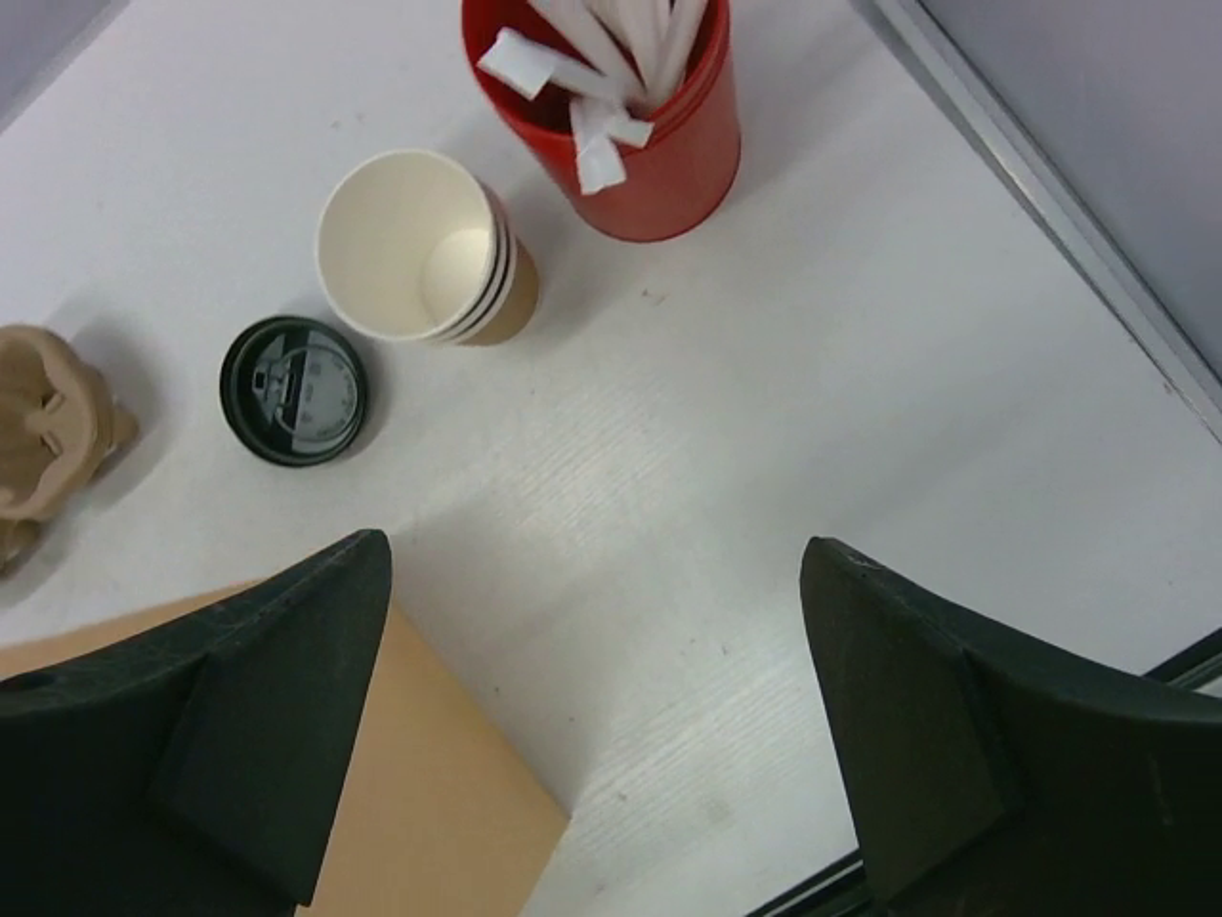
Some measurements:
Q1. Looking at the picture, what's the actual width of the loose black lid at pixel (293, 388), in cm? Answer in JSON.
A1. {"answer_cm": 9.4}

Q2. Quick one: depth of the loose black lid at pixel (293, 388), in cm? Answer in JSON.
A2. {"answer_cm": 46.1}

